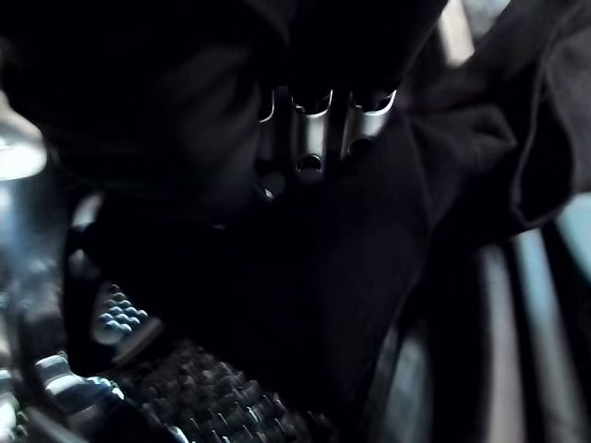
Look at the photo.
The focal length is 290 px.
Prompt: What is the Euclidean distance between the point at (495,29) and the point at (234,191) in mm?
Response: About 87 mm.

Prompt: How far apart are the point at (404,88) and the point at (561,78) in real space, point to point in mm?
Response: About 55 mm.

Prompt: need distance the point at (398,403) to the point at (511,26)
I need it in mm.
Response: About 175 mm.

Prompt: depth of the point at (398,403)
I need it in mm.
Response: About 164 mm.

Prompt: Determine whether the point at (410,401) is positioned at a distance of less than 90 mm from the camera.
Response: No.

Prompt: Report the depth value at the point at (561,78). I need it in mm.
Response: About 88 mm.

